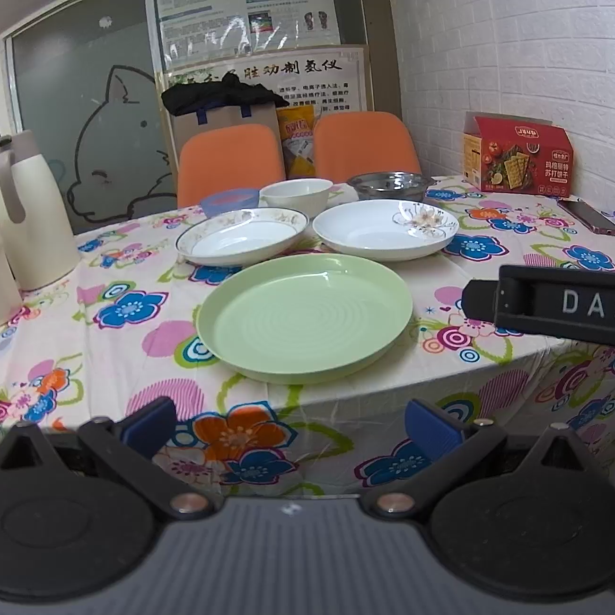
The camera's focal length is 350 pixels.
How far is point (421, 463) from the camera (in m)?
0.279
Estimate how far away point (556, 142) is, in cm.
50.6
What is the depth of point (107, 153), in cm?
141.6
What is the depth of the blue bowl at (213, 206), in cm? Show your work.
Physical size: about 9.1 cm
Opposite edges: (202, 208), (259, 195)
Size in pixels = sqrt((259 - 202)^2 + (208 - 195)^2) = 58 px
Depth = focal length * physical size / size in pixels = 350 * 9.1 / 58 = 54.9 cm
